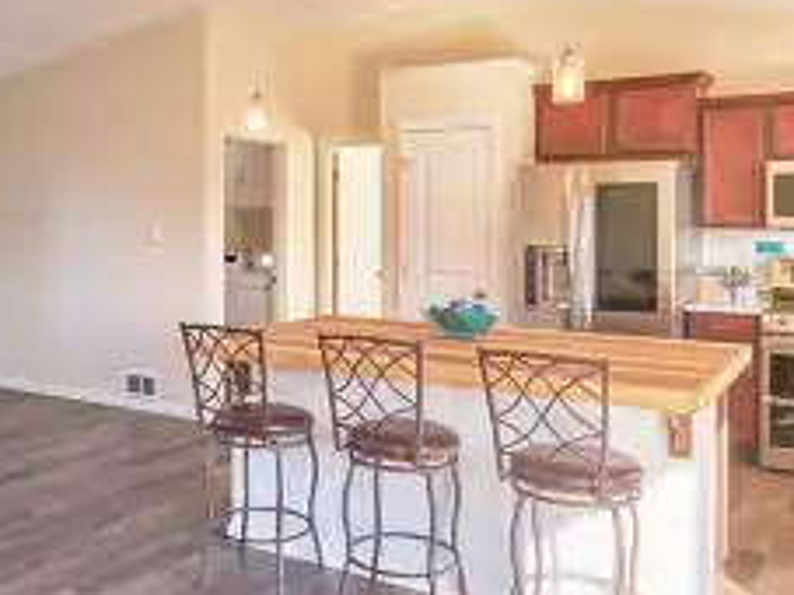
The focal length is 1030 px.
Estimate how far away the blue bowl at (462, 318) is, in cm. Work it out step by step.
Endpoints: (427, 316), (498, 317)
Real span ~ 26.9 cm
Span in pixels = sqrt((498 - 427)**2 + (317 - 316)**2) = 71 px
Distance = focal length * real span / span in pixels = 1030 * 26.9 / 71 = 390.2 cm
